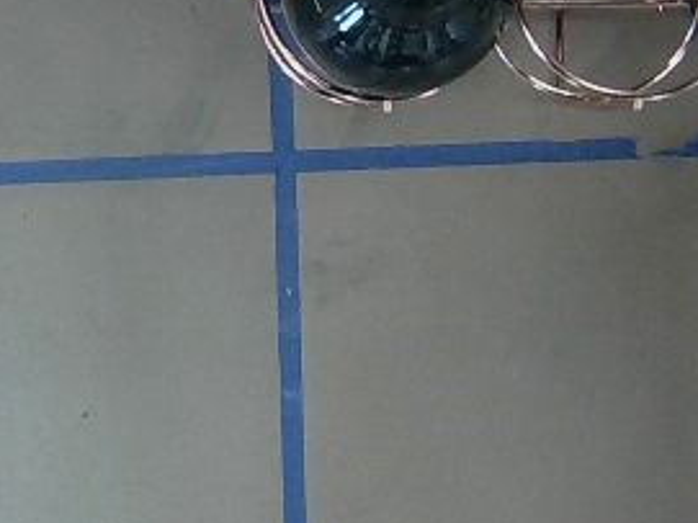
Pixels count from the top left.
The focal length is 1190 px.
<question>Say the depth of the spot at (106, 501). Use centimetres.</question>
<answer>53.2 centimetres.</answer>
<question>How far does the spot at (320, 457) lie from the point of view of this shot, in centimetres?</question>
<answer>53.5 centimetres.</answer>
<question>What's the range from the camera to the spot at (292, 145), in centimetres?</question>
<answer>51.7 centimetres.</answer>
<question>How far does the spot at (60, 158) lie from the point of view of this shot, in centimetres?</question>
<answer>51.1 centimetres.</answer>
